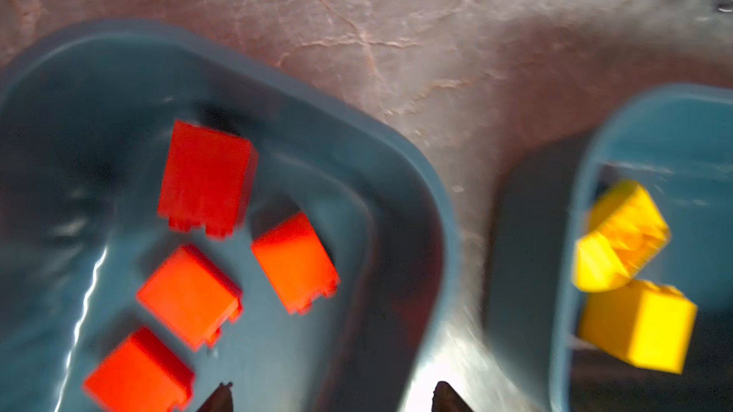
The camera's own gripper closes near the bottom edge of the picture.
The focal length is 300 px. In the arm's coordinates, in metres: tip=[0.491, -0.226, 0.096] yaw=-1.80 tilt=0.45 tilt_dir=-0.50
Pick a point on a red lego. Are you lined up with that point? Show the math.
Red lego: at (211, 163)
Going straight down, the gripper lands at: (313, 322)
Offset right in the picture ≈ -0.046 m
Offset up in the picture ≈ 0.078 m
Picture right, in the arm's axes = (cos(yaw), sin(yaw)) = (cos(-1.80), sin(-1.80)) = (-0.227, -0.974)
Picture up, in the arm's axes = (-sin(yaw), cos(yaw)) = (0.974, -0.227)
Move = offset right × picture right + offset up × picture up = -0.046 × (-0.227, -0.974) + 0.078 × (0.974, -0.227) = (0.086, 0.027) m
Target = tip + move = (0.491, -0.226) + (0.086, 0.027) = (0.577, -0.199) m
Distance to move = √(0.086² + 0.027²) = 0.090 m
Lined up (within 0.02 m)? 0.090 ≥ 0.02, so no
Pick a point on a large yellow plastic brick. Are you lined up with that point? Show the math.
Large yellow plastic brick: at (637, 321)
Going straight down, the gripper lands at: (313, 322)
Offset right in the picture ≈ 0.179 m
Offset up in the picture ≈ 0.001 m
Picture right, in the arm's axes = (cos(yaw), sin(yaw)) = (cos(-1.80), sin(-1.80)) = (-0.227, -0.974)
Picture up, in the arm's axes = (-sin(yaw), cos(yaw)) = (0.974, -0.227)
Move = offset right × picture right + offset up × picture up = 0.179 × (-0.227, -0.974) + 0.001 × (0.974, -0.227) = (-0.040, -0.175) m
Target = tip + move = (0.491, -0.226) + (-0.040, -0.175) = (0.451, -0.401) m
Distance to move = √((-0.040)² + (-0.175)²) = 0.180 m
Lined up (within 0.02 m)? 0.180 ≥ 0.02, so no
